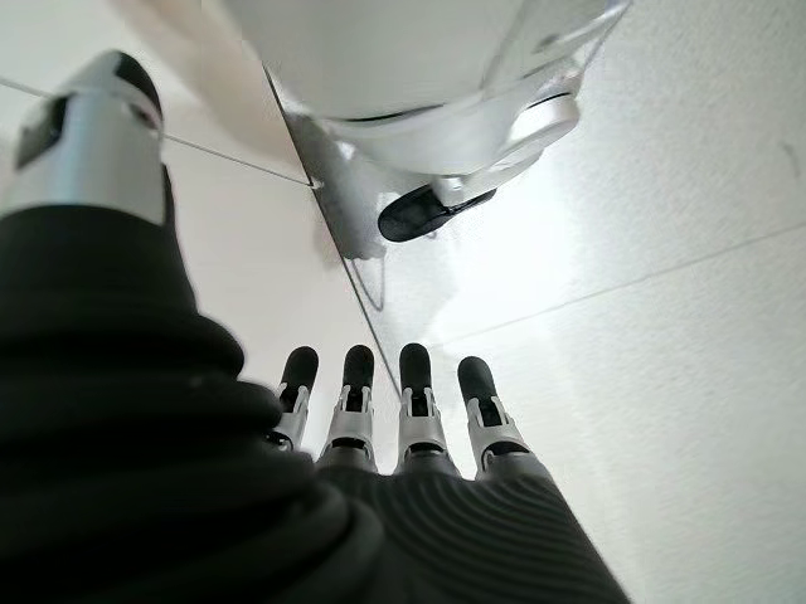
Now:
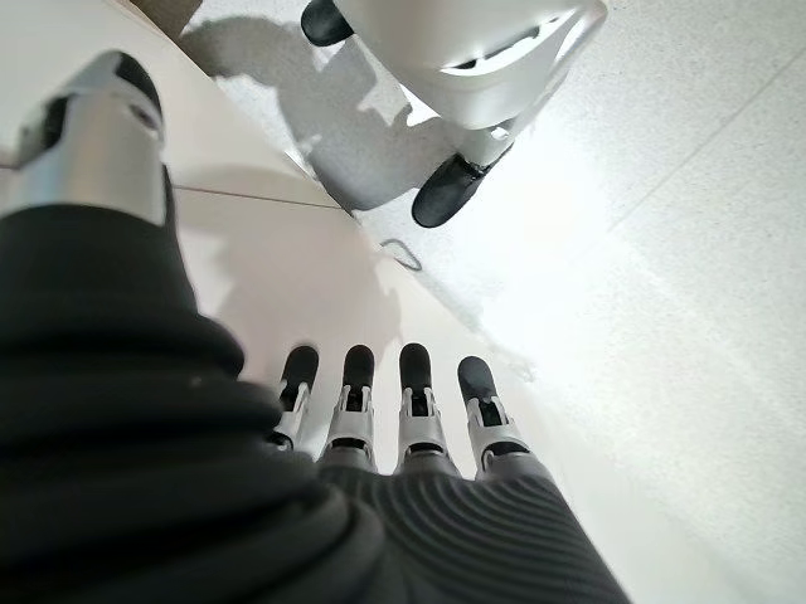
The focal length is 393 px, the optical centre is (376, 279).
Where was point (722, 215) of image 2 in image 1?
[640, 343]
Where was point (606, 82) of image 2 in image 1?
[597, 181]
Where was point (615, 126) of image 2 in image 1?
[586, 224]
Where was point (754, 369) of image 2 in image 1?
[607, 486]
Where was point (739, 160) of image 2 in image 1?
[677, 303]
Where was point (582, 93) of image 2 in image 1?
[572, 182]
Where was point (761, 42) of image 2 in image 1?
[745, 207]
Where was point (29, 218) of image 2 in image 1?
on the gripper
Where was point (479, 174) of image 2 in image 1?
[449, 210]
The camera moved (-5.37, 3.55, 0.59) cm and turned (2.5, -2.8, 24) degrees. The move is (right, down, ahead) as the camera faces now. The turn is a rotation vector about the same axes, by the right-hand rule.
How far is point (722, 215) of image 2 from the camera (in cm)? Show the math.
Match in image 1: (640, 343)
Lens distortion: too large to triangulate
Depth by eye ≈ 54.4 cm
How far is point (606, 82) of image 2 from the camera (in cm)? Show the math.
Match in image 1: (597, 181)
Lens distortion: too large to triangulate
Depth by eye ≈ 54.0 cm
